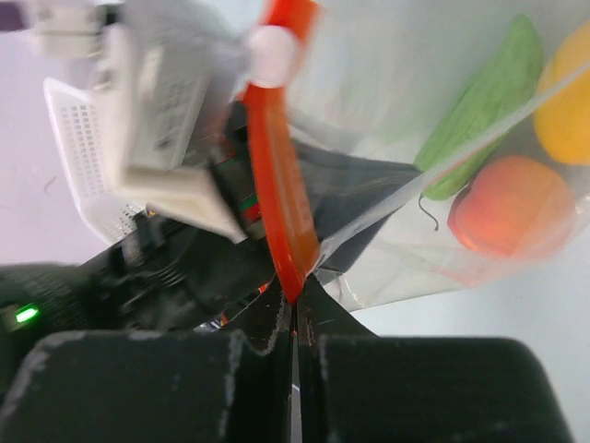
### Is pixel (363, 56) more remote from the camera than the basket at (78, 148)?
no

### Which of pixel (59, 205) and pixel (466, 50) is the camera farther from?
pixel (59, 205)

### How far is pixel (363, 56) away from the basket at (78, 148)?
~52.6 cm

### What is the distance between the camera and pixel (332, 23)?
~33.0 cm

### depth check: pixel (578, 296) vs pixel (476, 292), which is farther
pixel (476, 292)

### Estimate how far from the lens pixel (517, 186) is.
~27.6 cm

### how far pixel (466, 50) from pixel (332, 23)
~12.6 cm

